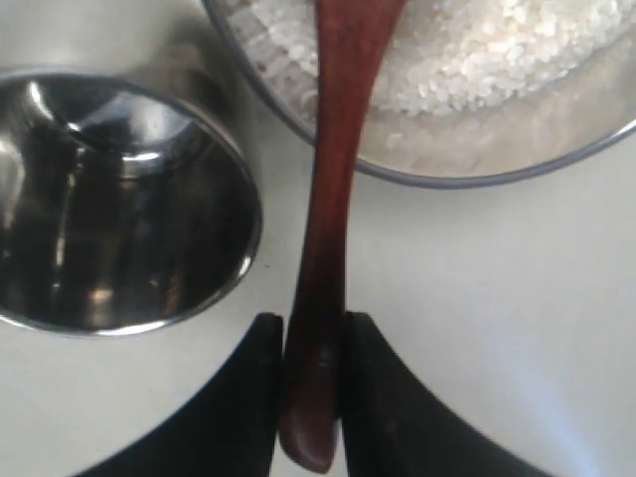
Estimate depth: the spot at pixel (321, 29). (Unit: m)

The depth is 0.091 m.

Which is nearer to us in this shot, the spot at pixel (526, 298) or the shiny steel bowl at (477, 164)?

The closer one is the shiny steel bowl at (477, 164).

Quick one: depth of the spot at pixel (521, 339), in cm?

Roughly 29.3 cm.

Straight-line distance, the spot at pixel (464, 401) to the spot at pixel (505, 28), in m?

It's about 0.270 m.

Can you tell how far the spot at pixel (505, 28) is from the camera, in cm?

The depth is 12.2 cm.

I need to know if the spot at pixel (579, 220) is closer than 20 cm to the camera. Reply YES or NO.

NO.

